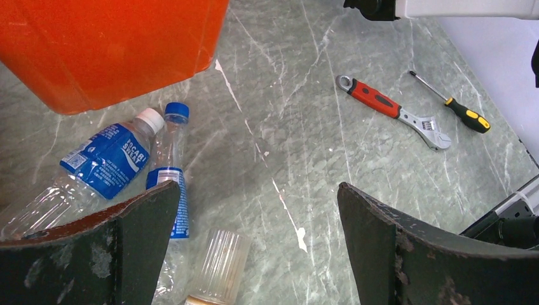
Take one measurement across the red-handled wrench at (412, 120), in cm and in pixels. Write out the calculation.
True size ≈ 24.4 cm
Opposite edges: (346, 75), (450, 145)
Size in the image = √((450 − 346)² + (145 − 75)²) = 125 px
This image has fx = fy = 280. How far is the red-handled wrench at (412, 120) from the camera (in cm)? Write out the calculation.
Depth = focal length × true size ÷ size in the image = 280 × 24.4 ÷ 125 = 54.7 cm
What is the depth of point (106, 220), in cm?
8.8
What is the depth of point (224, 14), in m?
0.343
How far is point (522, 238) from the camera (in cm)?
45.0
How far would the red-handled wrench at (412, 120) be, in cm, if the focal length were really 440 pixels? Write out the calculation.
Depth = focal length × true size ÷ size in the image = 440 × 24.4 ÷ 125 = 85.9 cm
